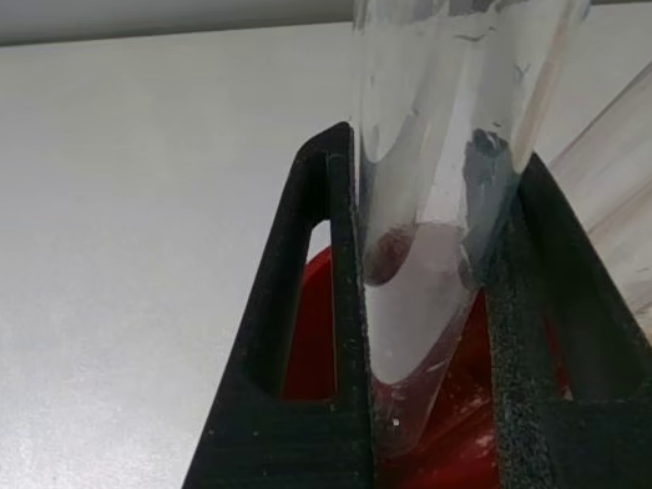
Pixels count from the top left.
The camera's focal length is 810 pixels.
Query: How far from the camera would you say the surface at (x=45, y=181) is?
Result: approximately 33.8 centimeters
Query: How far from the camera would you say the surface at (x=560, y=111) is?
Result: approximately 33.2 centimeters
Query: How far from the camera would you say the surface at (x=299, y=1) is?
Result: approximately 35.5 centimeters
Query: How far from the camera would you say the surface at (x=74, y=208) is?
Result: approximately 33.2 centimeters
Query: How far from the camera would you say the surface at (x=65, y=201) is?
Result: approximately 33.3 centimeters
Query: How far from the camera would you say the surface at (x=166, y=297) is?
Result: approximately 31.2 centimeters
